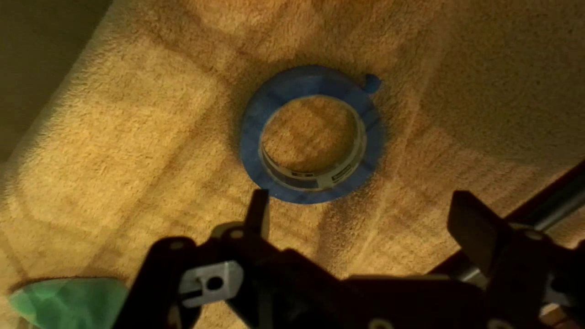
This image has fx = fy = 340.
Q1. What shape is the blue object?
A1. A round ring

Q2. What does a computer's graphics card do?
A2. It processes and produces the images that are shown on the screen.

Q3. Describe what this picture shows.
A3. A roll of blue tape lies on a fuzzy tan cloth, with dark gripper parts along the bottom and something green in the lower left corner.

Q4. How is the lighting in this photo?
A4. Dim and warm, with shadows

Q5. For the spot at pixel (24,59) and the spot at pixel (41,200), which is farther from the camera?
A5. The spot at pixel (24,59).

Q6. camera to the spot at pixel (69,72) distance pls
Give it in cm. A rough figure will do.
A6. 24 cm.

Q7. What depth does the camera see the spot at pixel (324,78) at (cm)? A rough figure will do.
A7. 23 cm.

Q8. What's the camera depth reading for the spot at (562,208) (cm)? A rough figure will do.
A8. 15 cm.

